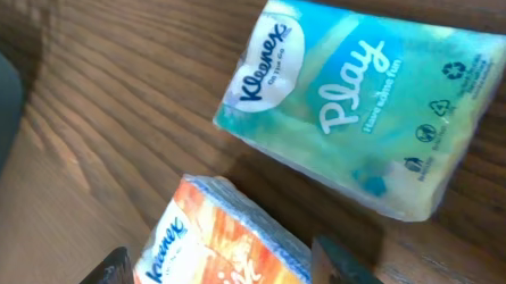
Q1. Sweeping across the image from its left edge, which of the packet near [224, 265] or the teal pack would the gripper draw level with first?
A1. The packet.

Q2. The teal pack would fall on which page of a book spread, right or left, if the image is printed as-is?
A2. Right.

